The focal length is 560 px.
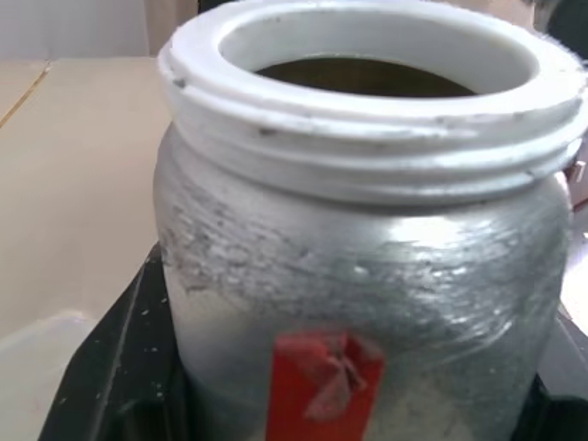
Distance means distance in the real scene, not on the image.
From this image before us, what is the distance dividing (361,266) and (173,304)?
0.023m

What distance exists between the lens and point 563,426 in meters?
0.062

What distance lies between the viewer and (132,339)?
65 millimetres

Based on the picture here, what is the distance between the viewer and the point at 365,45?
0.068m

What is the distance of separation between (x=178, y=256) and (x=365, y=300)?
0.020 metres

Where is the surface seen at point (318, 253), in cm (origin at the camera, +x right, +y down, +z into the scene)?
(0.2, 0.3, 5.3)

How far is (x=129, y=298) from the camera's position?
0.236 feet

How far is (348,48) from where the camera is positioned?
0.068m

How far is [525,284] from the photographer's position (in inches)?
2.26

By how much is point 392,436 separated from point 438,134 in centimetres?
3.1

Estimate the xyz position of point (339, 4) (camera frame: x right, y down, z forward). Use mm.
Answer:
(5, -25, 65)

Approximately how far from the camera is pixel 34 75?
1.890 ft

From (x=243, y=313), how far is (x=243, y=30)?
31 mm

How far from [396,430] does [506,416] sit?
1.3 centimetres

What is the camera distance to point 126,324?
0.068m

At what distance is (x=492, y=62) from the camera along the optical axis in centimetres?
6.3

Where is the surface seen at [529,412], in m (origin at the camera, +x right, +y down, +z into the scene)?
(0.026, 0.021, 0.064)
